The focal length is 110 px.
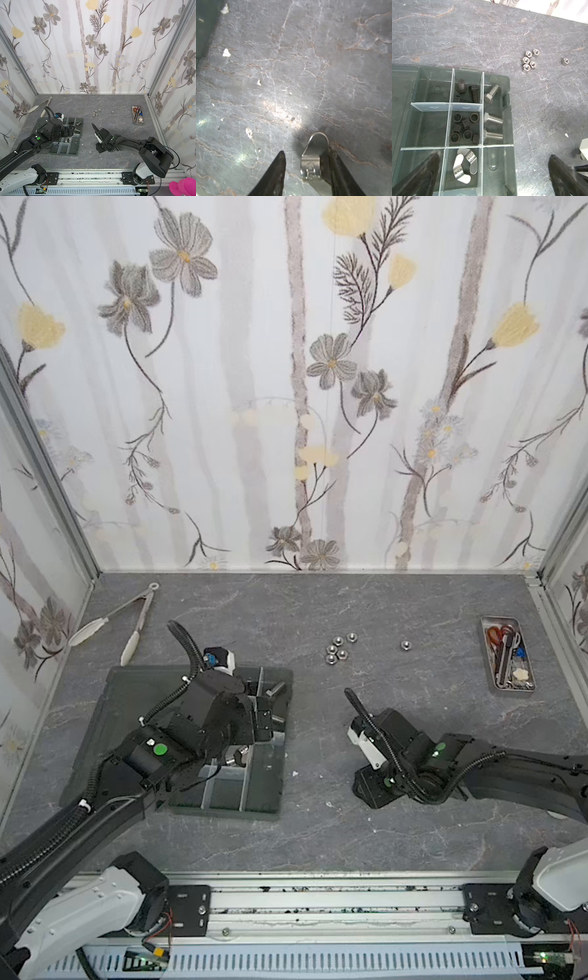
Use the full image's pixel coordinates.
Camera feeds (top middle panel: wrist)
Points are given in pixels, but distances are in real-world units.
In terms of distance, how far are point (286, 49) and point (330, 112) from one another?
0.216 ft

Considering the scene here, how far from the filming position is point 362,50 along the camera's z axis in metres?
0.079

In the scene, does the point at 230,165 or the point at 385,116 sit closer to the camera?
the point at 385,116

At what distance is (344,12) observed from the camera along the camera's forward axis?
0.080 m

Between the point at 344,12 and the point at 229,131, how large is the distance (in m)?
0.161

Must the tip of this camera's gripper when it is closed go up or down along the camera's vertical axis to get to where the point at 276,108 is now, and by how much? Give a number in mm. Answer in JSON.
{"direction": "up", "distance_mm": 37}

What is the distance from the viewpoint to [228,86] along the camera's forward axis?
0.132 metres

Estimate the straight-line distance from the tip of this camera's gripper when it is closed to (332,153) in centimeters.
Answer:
2.4

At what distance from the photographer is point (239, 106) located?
0.129 m

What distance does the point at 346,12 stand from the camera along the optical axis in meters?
0.080

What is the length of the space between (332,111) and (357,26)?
0.215 ft

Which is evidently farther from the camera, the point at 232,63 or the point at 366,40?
the point at 232,63

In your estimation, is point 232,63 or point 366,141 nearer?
point 366,141

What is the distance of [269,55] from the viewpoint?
108 mm

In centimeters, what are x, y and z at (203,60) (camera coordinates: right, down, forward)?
(-10.3, -4.1, 14.0)

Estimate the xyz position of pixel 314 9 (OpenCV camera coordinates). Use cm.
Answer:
(1.7, -6.9, 8.9)

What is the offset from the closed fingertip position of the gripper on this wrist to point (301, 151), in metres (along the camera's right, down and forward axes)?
(-0.002, 0.001, 0.013)

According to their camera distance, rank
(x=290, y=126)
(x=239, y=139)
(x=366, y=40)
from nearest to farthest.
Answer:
1. (x=366, y=40)
2. (x=290, y=126)
3. (x=239, y=139)

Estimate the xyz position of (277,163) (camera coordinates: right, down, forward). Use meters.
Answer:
(-0.011, 0.044, 0.083)

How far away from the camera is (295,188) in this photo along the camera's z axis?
115 mm

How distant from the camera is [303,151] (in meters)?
0.107

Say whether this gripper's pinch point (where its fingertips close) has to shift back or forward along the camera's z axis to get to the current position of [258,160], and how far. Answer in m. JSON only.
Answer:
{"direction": "forward", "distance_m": 0.033}

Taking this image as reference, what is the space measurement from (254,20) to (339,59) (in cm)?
8.9

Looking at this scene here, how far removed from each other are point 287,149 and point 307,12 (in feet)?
0.391

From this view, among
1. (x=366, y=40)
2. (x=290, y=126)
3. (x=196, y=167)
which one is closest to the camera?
(x=366, y=40)

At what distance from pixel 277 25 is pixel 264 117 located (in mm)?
85

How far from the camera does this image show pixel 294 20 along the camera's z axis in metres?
0.096
